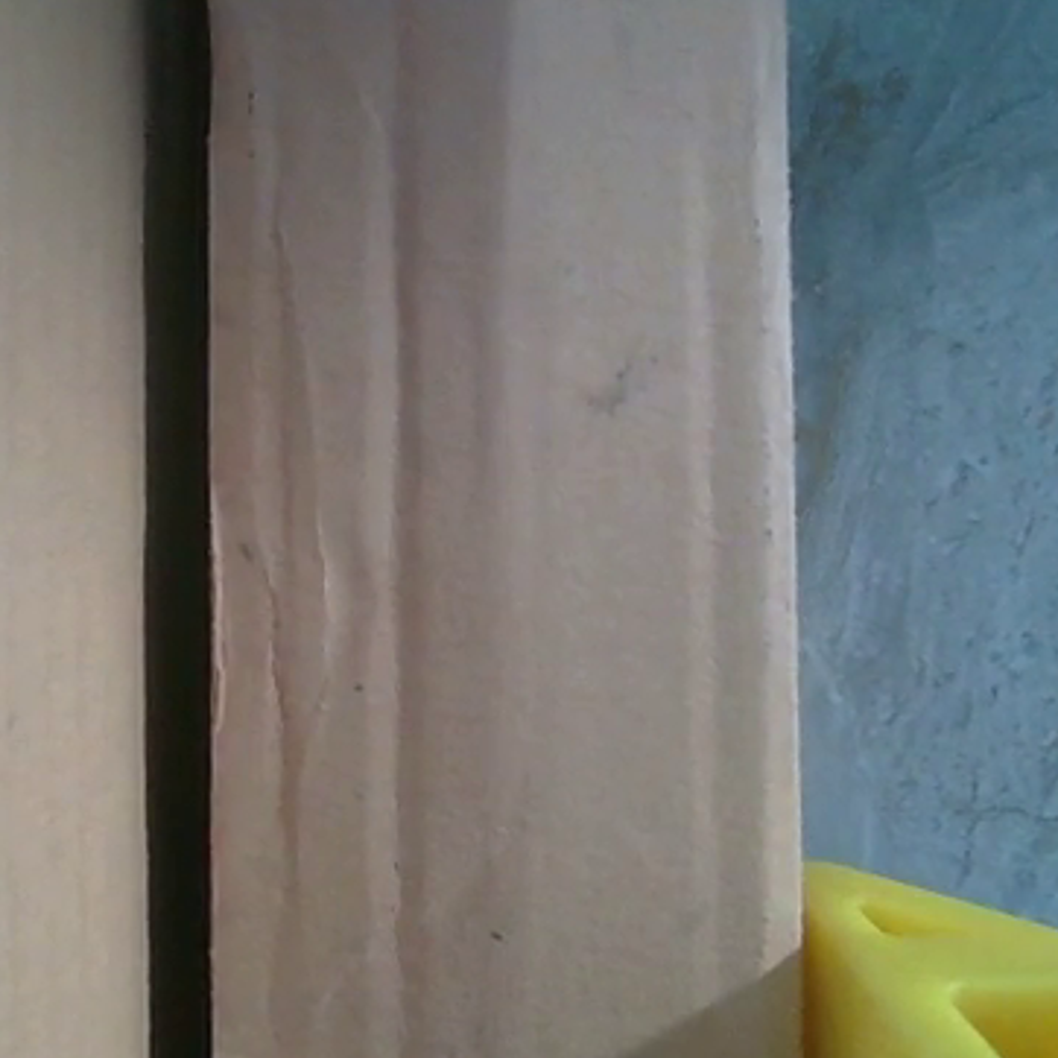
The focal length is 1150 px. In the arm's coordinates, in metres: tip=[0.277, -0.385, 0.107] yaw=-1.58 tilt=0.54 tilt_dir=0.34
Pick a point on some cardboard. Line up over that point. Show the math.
Cardboard: pixel (510, 784)
Going straight down, the gripper lands at: (466, 933)
Error right in the image ≈ 0.008 m
Error up in the image ≈ 0.016 m
Image right, in the arm's axes = (cos(yaw), sin(yaw)) = (cos(-1.58), sin(-1.58)) = (-0.009, -1.000)
Image up, in the arm's axes = (-sin(yaw), cos(yaw)) = (1.000, -0.009)
Move = error right × image right + error up × image up = 0.008 × (-0.009, -1.000) + 0.016 × (1.000, -0.009) = (0.016, -0.008) m
Goal = tip + move = (0.277, -0.385) + (0.016, -0.008) = (0.293, -0.393) m
Distance to move = √(0.016² + (-0.008)²) = 0.018 m
Already lined up (within 0.02 m)? 0.018 < 0.02, so yes
